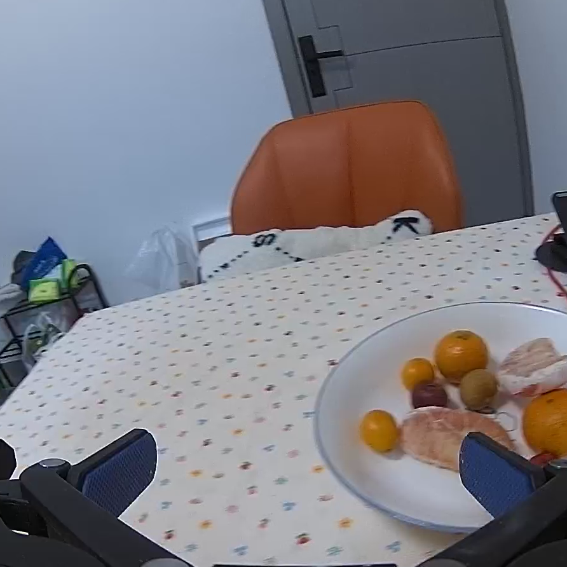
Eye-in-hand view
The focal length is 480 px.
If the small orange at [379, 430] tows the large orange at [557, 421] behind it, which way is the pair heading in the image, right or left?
left

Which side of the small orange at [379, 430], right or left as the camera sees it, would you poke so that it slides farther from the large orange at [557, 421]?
right

